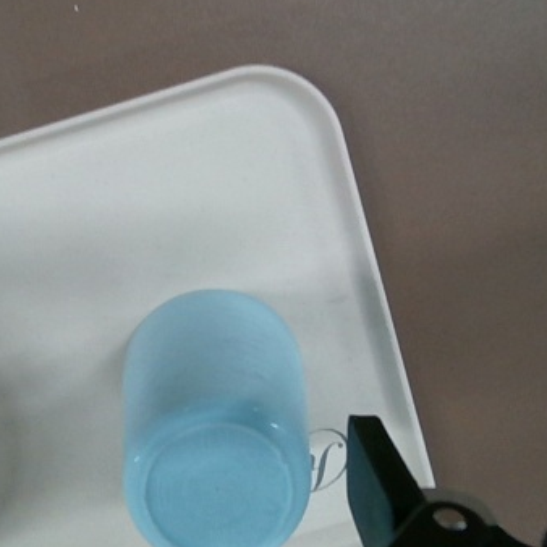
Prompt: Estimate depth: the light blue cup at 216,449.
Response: ~6.6 in

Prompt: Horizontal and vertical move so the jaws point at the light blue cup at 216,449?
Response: right by 0.5 in and down by 0.2 in

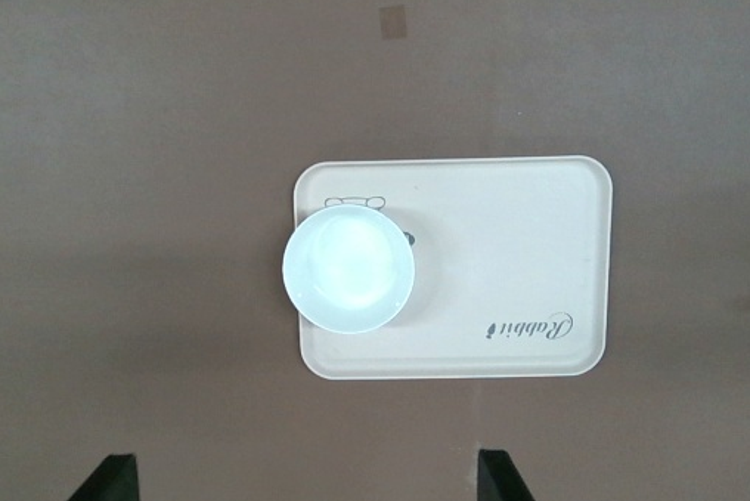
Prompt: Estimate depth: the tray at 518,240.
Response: ~22.1 in

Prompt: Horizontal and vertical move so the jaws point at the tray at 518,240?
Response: right by 7.0 in and up by 1.3 in

